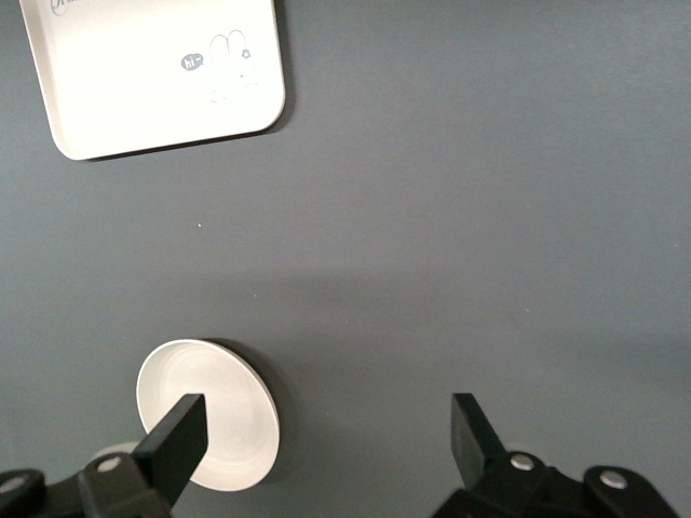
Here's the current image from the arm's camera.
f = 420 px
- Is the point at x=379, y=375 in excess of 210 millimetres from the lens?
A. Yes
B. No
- A. Yes
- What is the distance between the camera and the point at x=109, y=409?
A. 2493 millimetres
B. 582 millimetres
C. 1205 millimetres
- B. 582 millimetres
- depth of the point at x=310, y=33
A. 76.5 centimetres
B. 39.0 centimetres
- B. 39.0 centimetres
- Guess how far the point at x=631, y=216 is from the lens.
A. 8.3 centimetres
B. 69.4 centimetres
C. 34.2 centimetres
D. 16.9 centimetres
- C. 34.2 centimetres
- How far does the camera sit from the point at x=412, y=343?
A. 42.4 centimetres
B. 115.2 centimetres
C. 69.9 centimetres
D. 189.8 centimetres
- A. 42.4 centimetres
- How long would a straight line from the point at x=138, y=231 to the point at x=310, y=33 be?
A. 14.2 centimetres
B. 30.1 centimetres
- B. 30.1 centimetres
